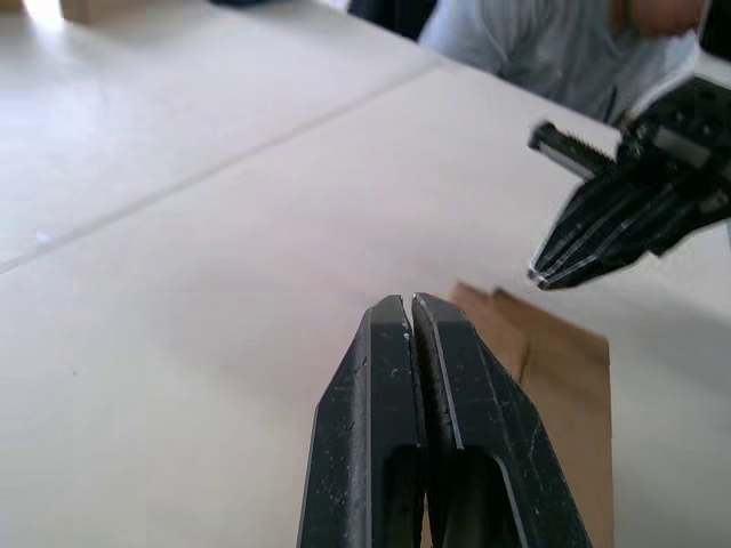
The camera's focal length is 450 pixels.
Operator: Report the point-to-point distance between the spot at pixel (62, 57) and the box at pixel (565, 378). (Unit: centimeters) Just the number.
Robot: 41.4
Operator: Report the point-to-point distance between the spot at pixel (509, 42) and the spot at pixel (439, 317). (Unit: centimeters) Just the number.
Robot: 81.9
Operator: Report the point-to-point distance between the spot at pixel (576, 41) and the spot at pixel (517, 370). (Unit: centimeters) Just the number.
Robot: 85.7
